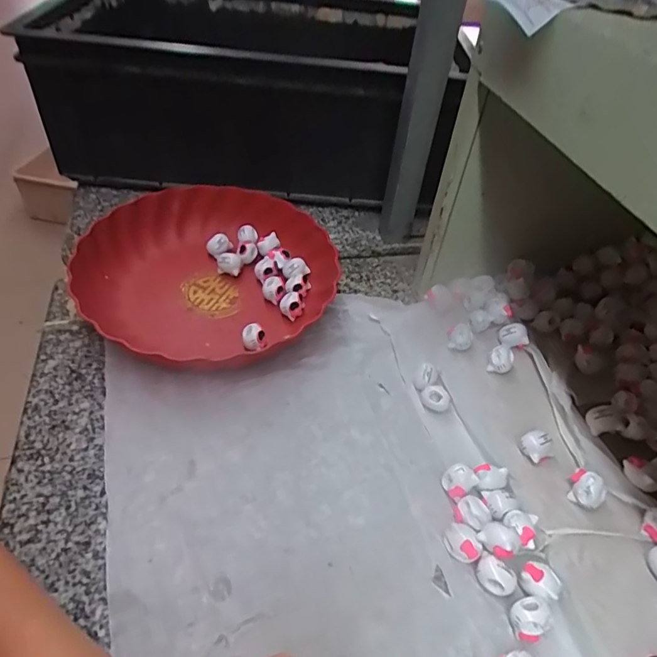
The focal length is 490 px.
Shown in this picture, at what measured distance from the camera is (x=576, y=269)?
0.529 metres

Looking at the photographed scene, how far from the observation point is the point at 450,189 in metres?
0.443

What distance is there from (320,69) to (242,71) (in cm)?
9.3

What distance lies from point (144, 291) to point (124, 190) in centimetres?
20.7

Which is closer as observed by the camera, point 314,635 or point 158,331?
point 314,635

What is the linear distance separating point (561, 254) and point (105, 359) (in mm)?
471

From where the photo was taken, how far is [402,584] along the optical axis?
0.325 metres

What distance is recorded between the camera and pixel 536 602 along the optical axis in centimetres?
31.2

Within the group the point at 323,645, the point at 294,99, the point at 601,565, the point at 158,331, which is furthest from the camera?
the point at 294,99

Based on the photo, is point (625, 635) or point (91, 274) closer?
point (625, 635)

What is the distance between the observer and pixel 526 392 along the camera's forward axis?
433mm

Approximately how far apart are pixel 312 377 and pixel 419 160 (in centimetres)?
27.4

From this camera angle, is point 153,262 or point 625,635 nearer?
point 625,635

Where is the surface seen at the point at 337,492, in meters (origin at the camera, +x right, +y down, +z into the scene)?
(0.007, 0.124, 0.370)

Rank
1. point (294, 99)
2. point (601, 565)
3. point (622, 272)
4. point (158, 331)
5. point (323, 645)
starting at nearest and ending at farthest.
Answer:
point (323, 645) < point (601, 565) < point (158, 331) < point (622, 272) < point (294, 99)

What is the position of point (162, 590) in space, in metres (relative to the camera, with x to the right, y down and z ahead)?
(-0.104, 0.165, 0.308)

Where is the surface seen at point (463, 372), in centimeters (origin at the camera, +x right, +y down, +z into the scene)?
(12.4, 4.1, 44.9)

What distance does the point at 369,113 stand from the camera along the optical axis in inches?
22.57

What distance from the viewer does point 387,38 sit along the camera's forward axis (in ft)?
2.812

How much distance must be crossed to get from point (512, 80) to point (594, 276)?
27.5cm

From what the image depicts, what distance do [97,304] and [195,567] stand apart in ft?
0.840

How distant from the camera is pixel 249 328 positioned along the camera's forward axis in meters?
0.453

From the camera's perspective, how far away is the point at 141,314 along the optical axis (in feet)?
1.546
